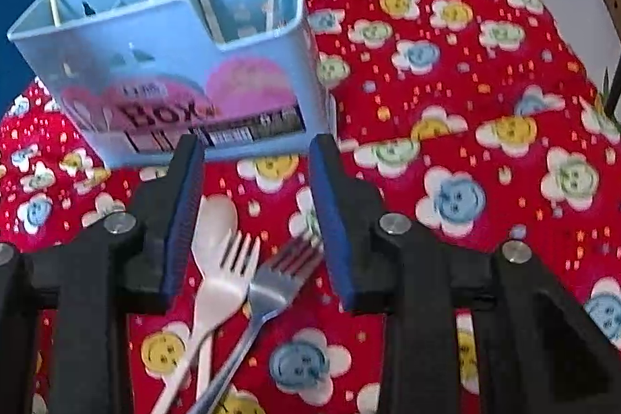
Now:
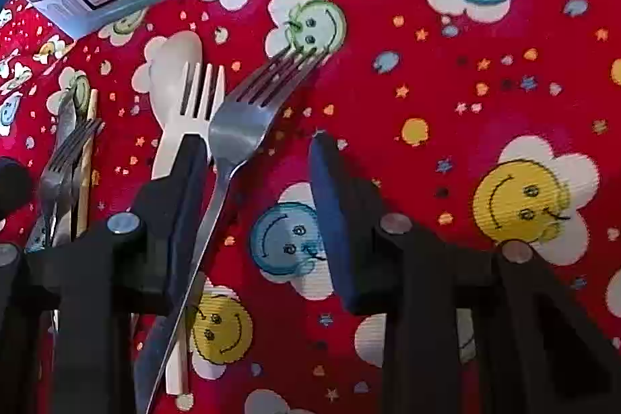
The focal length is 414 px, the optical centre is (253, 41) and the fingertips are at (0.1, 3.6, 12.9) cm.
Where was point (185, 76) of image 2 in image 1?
[227, 240]
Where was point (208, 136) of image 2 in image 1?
[246, 290]
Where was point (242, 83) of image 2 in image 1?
[274, 255]
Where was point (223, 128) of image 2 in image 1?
[258, 287]
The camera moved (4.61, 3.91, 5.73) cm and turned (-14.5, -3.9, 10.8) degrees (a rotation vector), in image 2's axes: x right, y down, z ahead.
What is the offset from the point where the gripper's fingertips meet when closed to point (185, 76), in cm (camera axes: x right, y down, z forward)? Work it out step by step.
Same point in image 1: (227, 240)
Lens distortion: large, but it has little effect on this depth
Corrected for the turn = (227, 240) rotated by (14.5, 3.9, -10.8) degrees = (281, 122)
Shift in x = 281 - 185 = 96 px
Pixels from centre = 281 - 253 = 28 px
Depth = (focal length × move right - pixels from centre × move ahead) / shift = (414 × 4.61 - 28 × 5.73) / 96 = (1908.54 - 160.44) / 96 = 1748.1 / 96 = 18.2 cm
Right of the camera = (x - centre x) × depth / focal length = (185 - 253) × 18.2 / 414 = -3.0 cm
Down from the camera = (y - centre y) × depth / focal length = (76 - 41) × 18.2 / 414 = 1.5 cm
From the fingertips = (right, down, depth) - fingertips = (-3.0, 1.5, 18.2) - (0.1, 3.6, 12.9) = (-3.1, -2.1, 5.3) cm
Between the fingers? no
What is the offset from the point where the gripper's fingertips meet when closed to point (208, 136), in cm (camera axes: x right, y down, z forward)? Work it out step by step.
Same point in image 1: (246, 290)
Lens distortion: too large to triangulate
Estimated depth ≈ 15.0 cm
Right of the camera = (x - centre x) × depth / focal length = (208 - 253) × 15.0 / 414 = -1.6 cm
Down from the camera = (y - centre y) × depth / focal length = (136 - 41) × 15.0 / 414 = 3.4 cm
From the fingertips = (right, down, depth) - fingertips = (-1.6, 3.4, 15.0) - (0.1, 3.6, 12.9) = (-1.7, -0.2, 2.1) cm
Between the fingers? no
